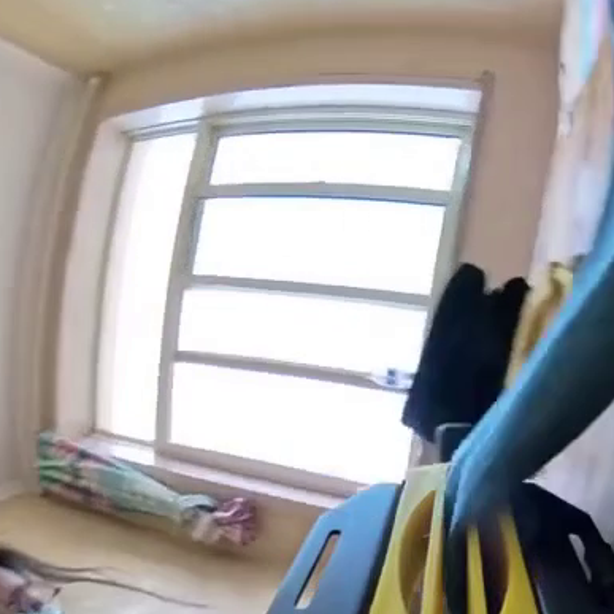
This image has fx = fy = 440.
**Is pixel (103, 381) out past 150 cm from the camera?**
yes

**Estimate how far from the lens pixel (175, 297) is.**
226.0 cm

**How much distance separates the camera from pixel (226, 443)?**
202.3 cm

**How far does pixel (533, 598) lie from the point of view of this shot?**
5.9 cm

